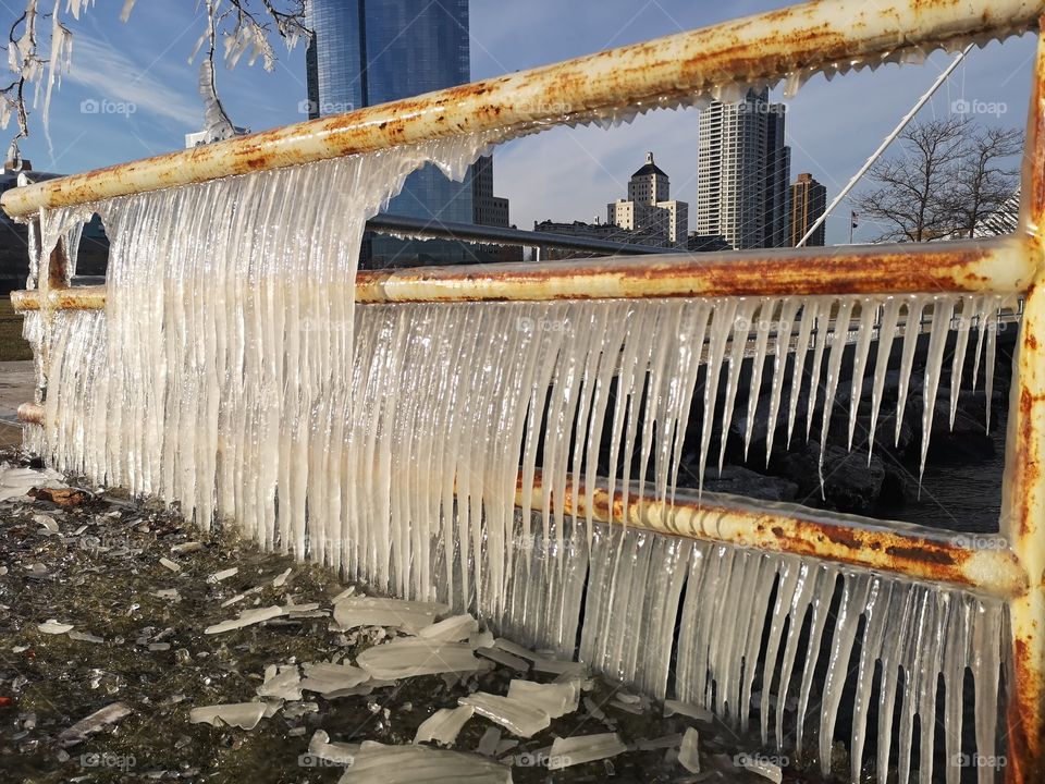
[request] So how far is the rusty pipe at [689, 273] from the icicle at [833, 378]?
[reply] 0.22 meters
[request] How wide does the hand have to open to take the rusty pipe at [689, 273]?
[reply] 0.05 meters
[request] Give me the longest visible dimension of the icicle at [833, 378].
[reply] 0.23 meters
